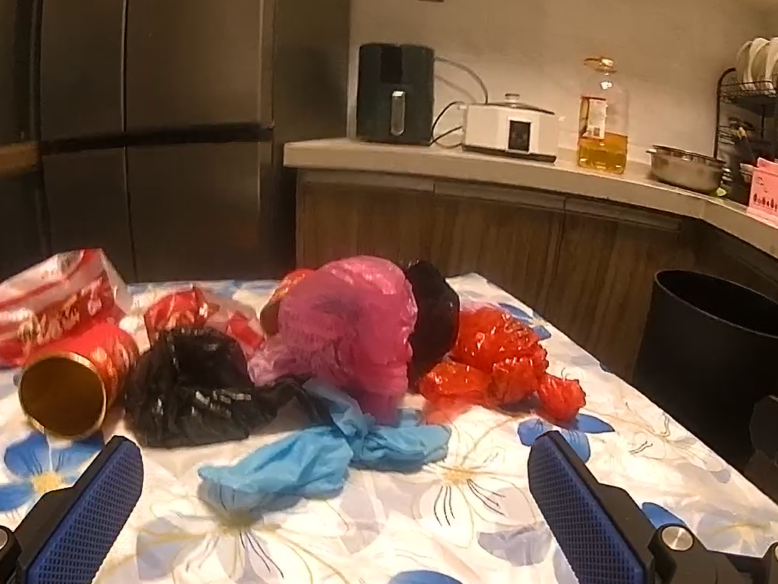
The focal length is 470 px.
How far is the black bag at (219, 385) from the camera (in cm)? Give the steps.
Physical size ≈ 7.4 cm
Edges: (213, 328), (226, 441)
Size in pixels = √((226 - 213)² + (441 - 328)²) = 114 px
Distance = focal length × physical size / size in pixels = 470 × 7.4 / 114 = 30.5 cm
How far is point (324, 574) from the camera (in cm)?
20.6
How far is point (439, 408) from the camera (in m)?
0.340
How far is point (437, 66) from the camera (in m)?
1.338
